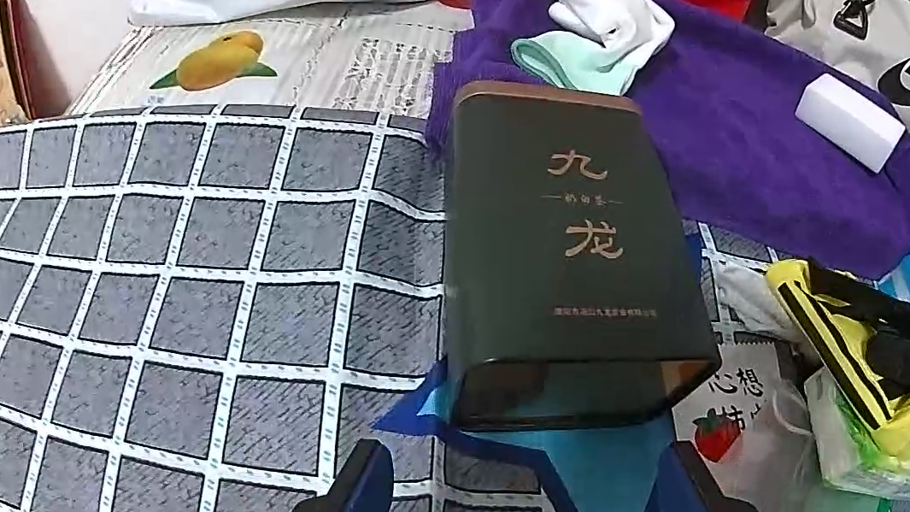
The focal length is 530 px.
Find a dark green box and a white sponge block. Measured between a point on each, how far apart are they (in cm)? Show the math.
Dark green box: at (574, 306), depth ≈ 14.6 cm
White sponge block: at (835, 109), depth ≈ 31.8 cm
Gap in the image plane ≈ 26.3 cm
Depth gap = 31.8 - 14.6 = 17.2 cm
Straight-line distance = √(gap in the image plane² + depth gap²) = √(26.3² + 17.2²) = 31.4 cm
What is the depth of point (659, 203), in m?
0.176
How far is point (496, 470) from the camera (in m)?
0.180
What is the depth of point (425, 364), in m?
0.193
